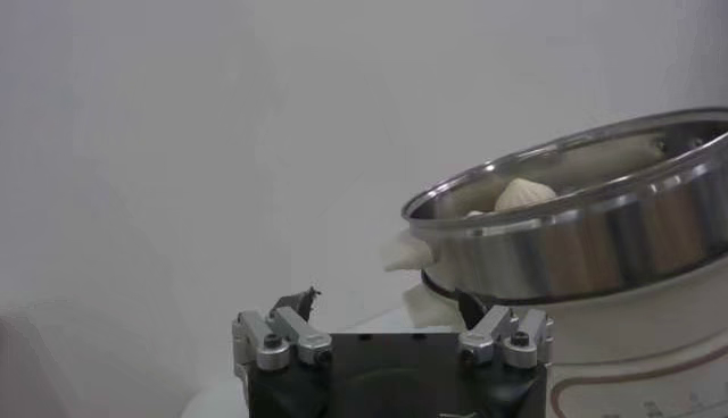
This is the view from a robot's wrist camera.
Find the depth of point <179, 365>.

About 647 millimeters.

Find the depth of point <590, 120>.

About 759 millimeters.

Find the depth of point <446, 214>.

About 461 millimeters.

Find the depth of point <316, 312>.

About 685 millimeters.

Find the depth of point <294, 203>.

About 651 millimeters.

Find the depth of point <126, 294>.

About 614 millimeters.

